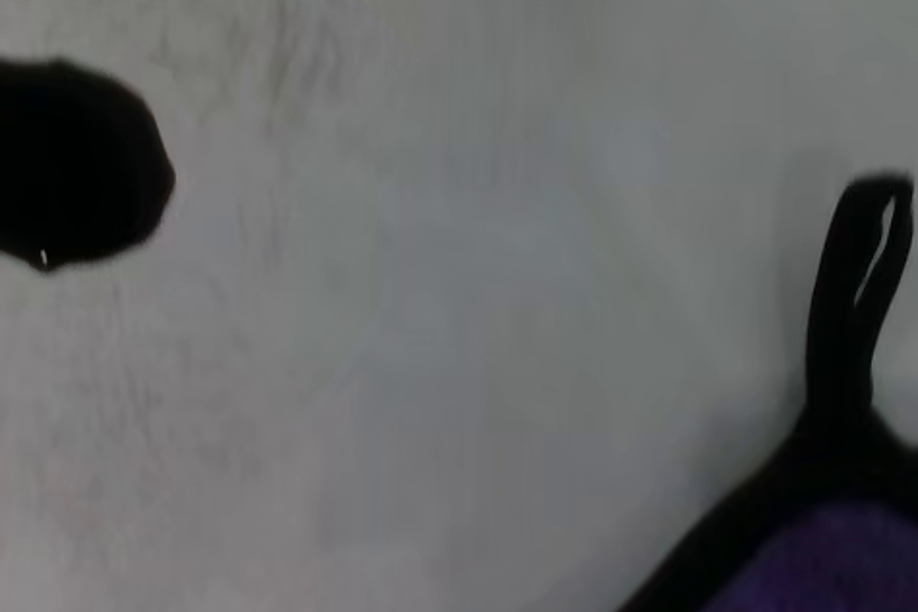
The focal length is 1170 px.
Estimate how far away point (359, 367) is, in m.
0.21
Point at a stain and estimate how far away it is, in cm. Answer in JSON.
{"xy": [49, 186], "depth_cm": 20.9}
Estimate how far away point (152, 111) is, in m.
0.22
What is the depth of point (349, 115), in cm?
22.2
